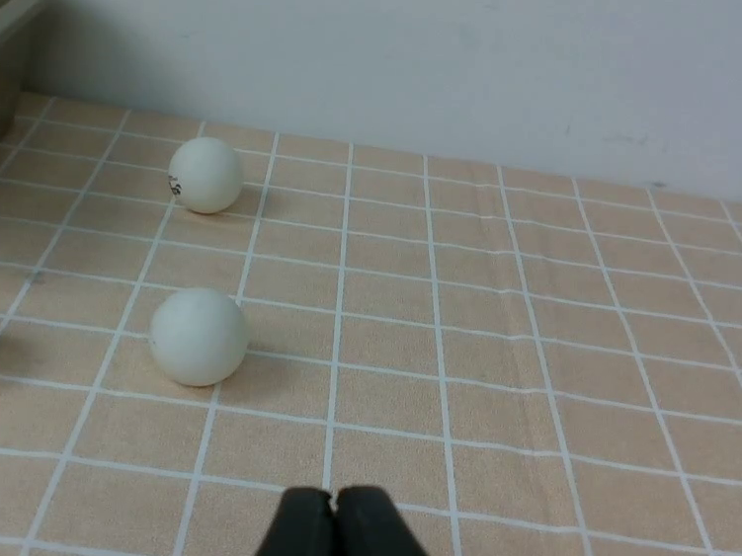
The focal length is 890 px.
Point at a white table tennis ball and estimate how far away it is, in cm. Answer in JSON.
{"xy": [200, 333], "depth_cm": 34.5}
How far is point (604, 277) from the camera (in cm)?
48.5
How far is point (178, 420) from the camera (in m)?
0.350
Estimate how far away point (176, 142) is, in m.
0.552
